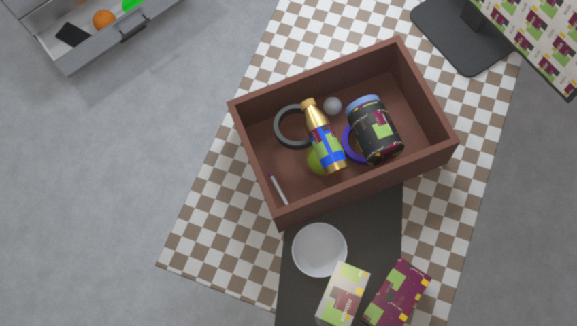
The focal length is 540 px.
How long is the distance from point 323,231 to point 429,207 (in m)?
0.221

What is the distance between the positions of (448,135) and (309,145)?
0.269 meters

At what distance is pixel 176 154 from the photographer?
1932mm

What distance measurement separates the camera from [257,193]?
44.65 inches

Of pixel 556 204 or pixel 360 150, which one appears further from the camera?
pixel 556 204

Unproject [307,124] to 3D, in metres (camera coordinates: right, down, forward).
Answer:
(0.036, -0.074, 1.043)

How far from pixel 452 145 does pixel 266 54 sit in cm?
48.0

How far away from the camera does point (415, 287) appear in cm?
97.6

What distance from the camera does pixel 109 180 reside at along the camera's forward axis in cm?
191.4

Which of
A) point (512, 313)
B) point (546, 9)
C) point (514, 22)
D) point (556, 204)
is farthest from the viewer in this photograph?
point (556, 204)

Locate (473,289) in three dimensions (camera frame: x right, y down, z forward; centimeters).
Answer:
(58.1, 39.9, 170.1)

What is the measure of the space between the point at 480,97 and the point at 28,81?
5.549 feet

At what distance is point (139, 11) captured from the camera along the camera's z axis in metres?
1.840

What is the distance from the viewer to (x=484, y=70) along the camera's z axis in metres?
1.194

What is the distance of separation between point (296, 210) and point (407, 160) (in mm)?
228

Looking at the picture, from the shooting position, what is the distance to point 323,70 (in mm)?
1093

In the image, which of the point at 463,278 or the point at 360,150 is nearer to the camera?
the point at 360,150

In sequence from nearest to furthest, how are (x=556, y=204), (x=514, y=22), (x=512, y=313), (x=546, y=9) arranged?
1. (x=546, y=9)
2. (x=514, y=22)
3. (x=512, y=313)
4. (x=556, y=204)

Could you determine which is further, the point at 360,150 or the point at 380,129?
the point at 360,150

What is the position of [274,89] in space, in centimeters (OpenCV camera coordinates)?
(-2.8, -14.7, 108.5)

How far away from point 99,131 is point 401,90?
1.236 m

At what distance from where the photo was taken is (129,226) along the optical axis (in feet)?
6.070

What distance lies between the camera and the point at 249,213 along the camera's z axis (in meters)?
1.120
